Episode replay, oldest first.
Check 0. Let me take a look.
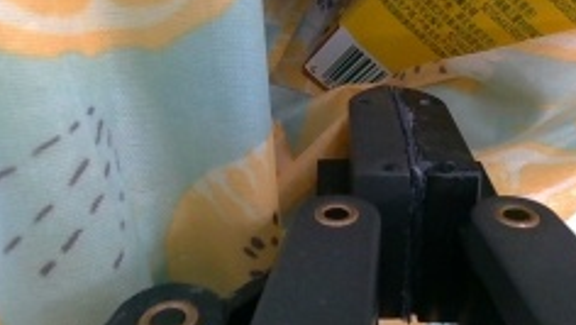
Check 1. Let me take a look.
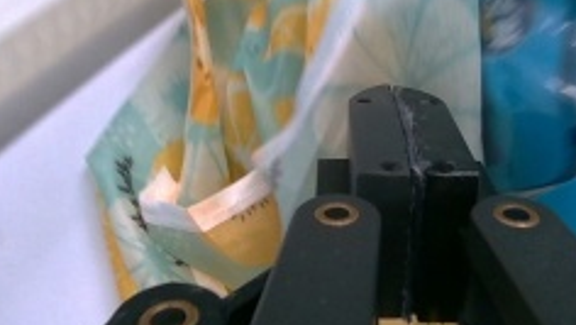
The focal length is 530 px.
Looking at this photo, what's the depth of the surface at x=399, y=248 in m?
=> ~0.080 meters.
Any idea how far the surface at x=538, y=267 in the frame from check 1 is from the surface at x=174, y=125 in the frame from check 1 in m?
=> ~0.139 meters.
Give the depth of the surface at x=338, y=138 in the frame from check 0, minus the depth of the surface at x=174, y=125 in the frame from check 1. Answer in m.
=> -0.083 meters.
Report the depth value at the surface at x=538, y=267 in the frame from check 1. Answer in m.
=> ~0.061 meters.
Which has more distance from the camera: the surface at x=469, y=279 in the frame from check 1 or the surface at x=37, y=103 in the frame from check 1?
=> The surface at x=37, y=103 in the frame from check 1.
